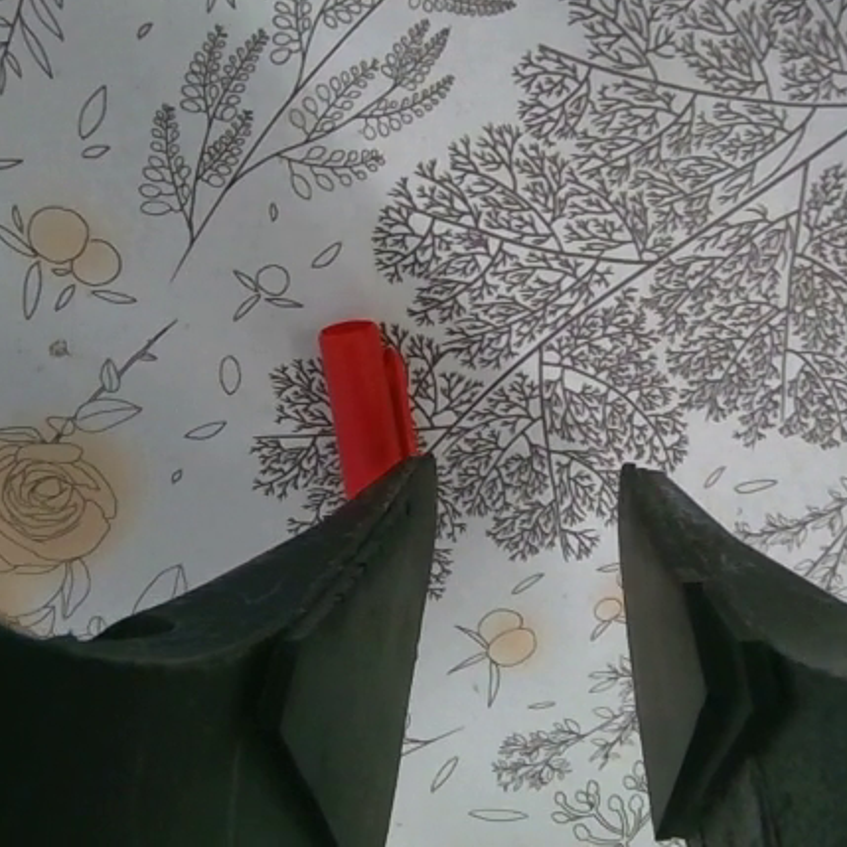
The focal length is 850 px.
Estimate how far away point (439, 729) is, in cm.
19.0
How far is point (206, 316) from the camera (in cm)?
15.4
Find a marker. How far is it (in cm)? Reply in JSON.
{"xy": [364, 364], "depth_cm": 15.4}
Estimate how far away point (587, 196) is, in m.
0.157
